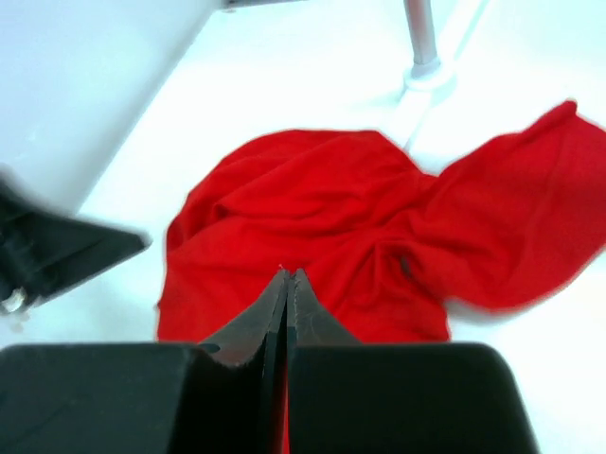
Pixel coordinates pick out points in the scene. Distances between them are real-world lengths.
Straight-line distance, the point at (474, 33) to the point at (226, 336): fifty centimetres.
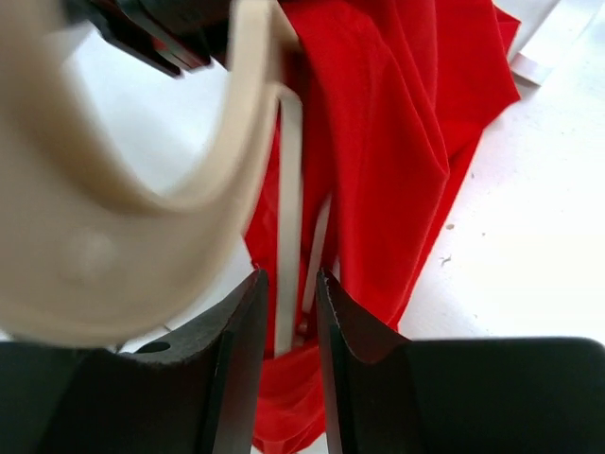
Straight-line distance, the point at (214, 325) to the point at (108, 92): forty-seven centimetres.
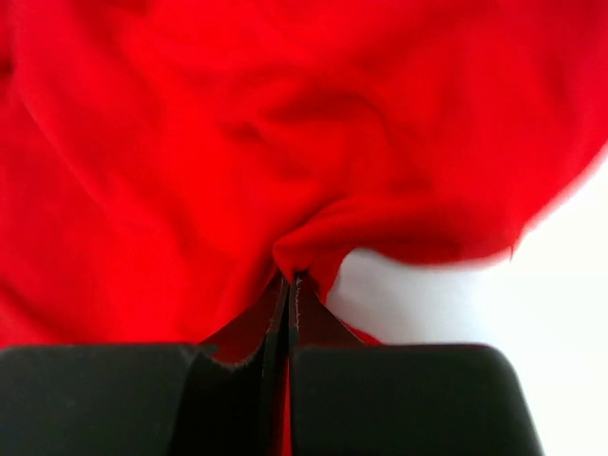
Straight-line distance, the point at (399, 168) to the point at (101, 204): twelve centimetres.
